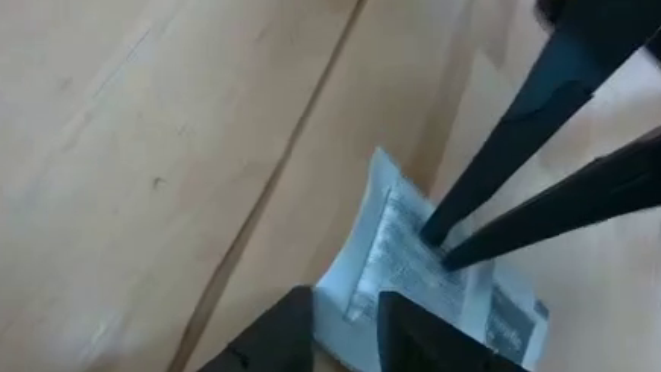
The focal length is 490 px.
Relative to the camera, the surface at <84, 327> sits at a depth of 8.3 centimeters.
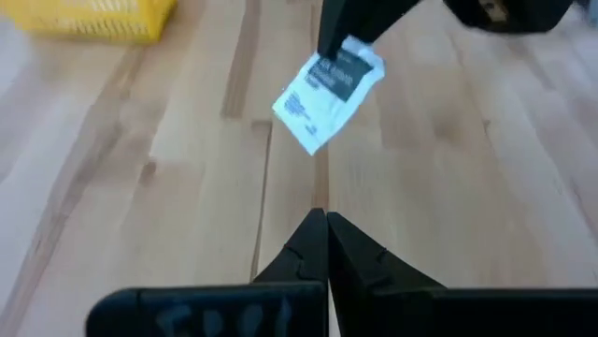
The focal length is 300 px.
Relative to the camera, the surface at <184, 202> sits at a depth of 19.9 centimeters.
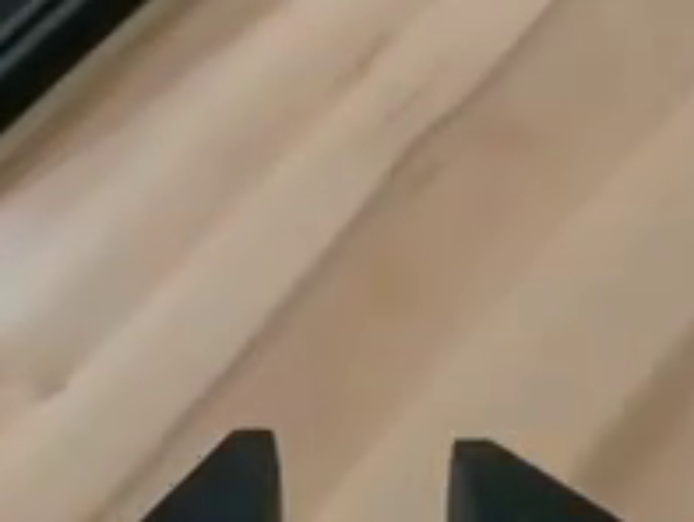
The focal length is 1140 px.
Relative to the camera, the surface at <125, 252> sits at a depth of 35.4 centimeters.
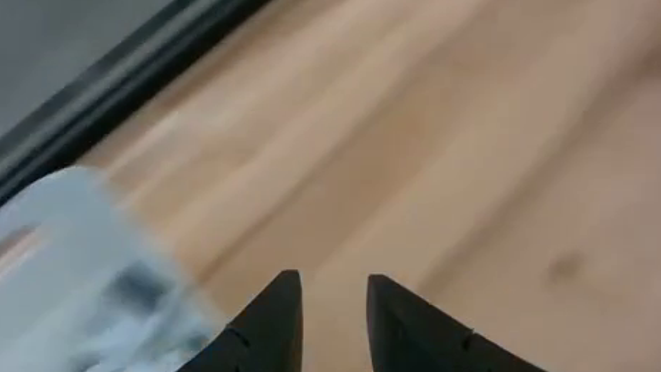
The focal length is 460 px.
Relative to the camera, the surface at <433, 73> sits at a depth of 31.8 centimeters.
